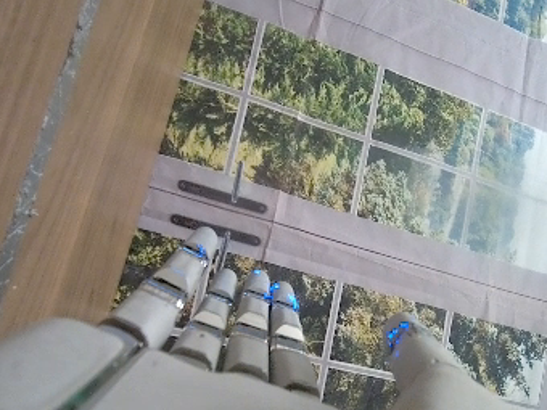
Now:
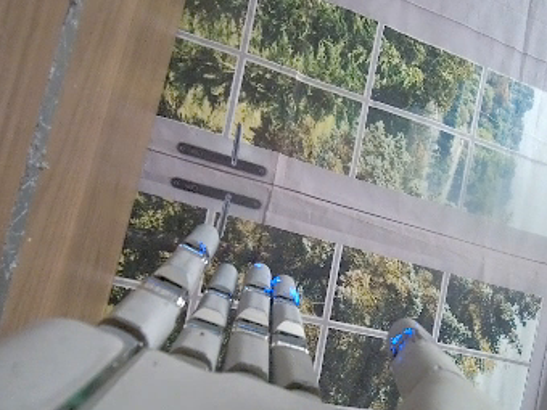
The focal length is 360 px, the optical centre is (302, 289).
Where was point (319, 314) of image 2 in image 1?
[319, 353]
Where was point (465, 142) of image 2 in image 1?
[467, 180]
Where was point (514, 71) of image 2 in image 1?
[513, 112]
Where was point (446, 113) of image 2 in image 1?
[447, 152]
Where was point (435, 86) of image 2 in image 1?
[435, 126]
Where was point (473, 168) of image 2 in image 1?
[475, 206]
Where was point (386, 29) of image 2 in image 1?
[387, 72]
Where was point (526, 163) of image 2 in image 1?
[529, 201]
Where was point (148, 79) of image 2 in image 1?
[151, 119]
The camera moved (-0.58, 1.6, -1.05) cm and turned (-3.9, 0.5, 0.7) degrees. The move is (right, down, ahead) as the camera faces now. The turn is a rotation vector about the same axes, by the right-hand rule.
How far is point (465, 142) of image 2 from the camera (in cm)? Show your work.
In image 1: (467, 180)
Lens distortion: small, but non-square pixels can throw off triangulation
Depth by eye: about 60.2 cm
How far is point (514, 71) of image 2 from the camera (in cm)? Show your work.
In image 1: (513, 112)
Lens distortion: small, but non-square pixels can throw off triangulation
Depth by eye: about 62.0 cm
